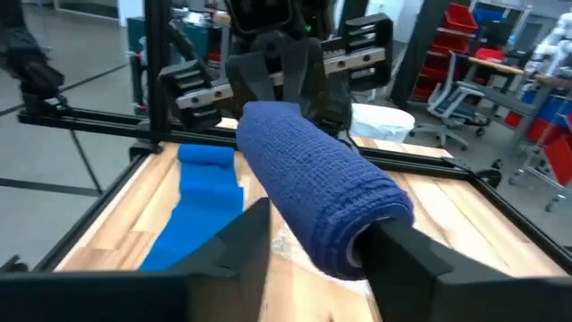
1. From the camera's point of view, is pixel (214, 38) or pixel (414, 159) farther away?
pixel (214, 38)
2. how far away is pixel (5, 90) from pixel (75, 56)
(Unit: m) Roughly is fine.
1.3
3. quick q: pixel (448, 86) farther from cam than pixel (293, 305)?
yes
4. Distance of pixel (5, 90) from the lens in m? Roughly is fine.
2.6
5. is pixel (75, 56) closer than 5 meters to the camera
yes
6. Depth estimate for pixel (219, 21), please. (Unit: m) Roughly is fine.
2.2
